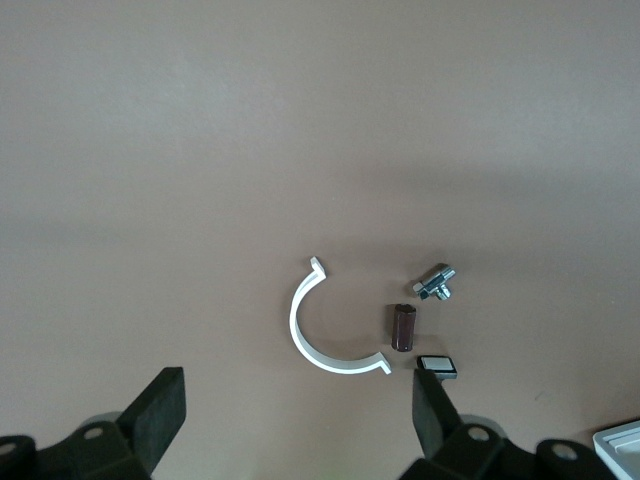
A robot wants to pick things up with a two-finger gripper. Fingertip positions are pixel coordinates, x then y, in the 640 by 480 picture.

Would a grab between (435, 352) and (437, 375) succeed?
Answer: Yes

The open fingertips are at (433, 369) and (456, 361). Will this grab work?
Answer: Yes

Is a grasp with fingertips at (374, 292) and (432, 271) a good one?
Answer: No

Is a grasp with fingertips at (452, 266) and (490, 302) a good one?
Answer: No

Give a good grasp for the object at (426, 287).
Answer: [[426, 268], [446, 300]]

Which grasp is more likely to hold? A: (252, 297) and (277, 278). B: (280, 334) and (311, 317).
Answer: B

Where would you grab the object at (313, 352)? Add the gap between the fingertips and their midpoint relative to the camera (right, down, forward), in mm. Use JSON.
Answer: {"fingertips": [[294, 348], [313, 337]], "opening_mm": 31, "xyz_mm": [-28, 142, 556]}

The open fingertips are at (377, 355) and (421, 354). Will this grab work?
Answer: No

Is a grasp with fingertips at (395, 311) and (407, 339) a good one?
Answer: No

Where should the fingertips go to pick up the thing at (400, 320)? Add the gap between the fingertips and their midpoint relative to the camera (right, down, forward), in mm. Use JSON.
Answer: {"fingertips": [[384, 324], [418, 326]], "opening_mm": 49, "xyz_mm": [112, 116, 550]}

